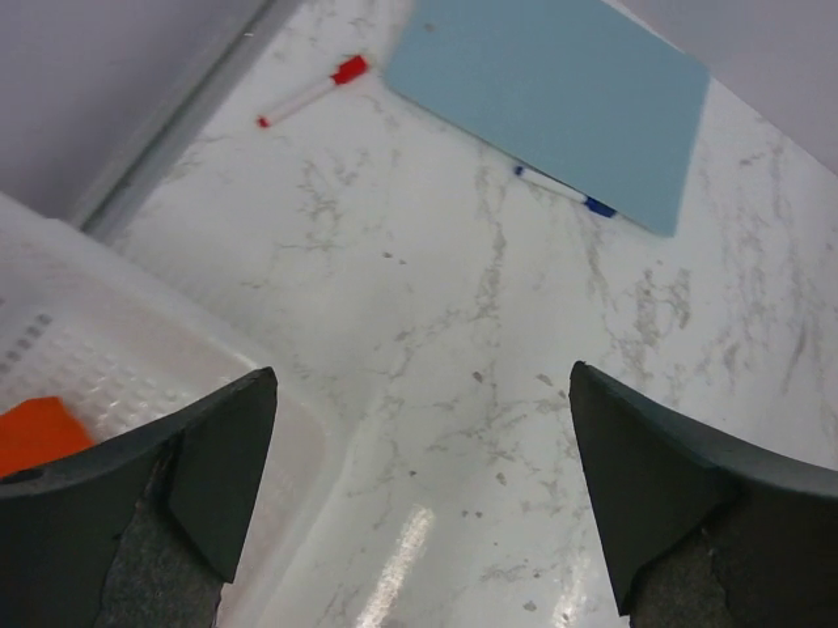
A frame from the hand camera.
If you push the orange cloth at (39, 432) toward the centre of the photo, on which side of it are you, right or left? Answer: Left.
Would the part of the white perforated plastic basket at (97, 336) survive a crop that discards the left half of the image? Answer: No.
